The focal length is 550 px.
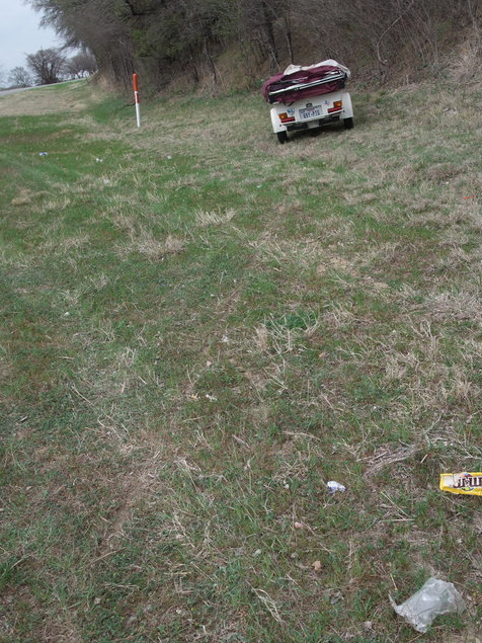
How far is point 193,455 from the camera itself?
285 centimetres

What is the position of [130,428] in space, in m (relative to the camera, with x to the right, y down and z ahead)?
(-0.63, 0.61, 3.11)

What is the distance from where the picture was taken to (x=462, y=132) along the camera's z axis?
805 cm

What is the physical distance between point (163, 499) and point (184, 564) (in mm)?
388

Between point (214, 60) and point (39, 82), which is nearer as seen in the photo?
point (214, 60)

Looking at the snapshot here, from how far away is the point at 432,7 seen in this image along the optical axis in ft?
41.1

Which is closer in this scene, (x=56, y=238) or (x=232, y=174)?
(x=56, y=238)

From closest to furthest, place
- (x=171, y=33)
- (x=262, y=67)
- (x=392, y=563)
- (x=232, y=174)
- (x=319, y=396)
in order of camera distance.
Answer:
(x=392, y=563) → (x=319, y=396) → (x=232, y=174) → (x=262, y=67) → (x=171, y=33)

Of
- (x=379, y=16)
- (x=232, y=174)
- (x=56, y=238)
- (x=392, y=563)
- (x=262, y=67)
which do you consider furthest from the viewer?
(x=262, y=67)

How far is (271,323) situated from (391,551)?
2.00m

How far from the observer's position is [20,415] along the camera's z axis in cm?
337

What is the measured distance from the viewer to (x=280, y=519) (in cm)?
239

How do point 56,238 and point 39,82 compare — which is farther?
point 39,82

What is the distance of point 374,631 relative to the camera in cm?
190

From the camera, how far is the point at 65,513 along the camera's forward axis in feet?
8.51

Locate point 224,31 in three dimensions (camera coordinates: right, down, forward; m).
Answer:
(-0.65, -11.36, 21.67)

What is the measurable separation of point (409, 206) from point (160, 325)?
117 inches

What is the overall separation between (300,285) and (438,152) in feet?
13.2

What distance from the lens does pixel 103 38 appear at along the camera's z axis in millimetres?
31239

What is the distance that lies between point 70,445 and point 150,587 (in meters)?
1.12

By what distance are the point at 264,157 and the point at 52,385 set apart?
703cm

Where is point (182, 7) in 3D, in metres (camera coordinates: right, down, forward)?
(-2.51, -13.57, 23.92)

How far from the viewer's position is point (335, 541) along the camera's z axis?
2.25 meters
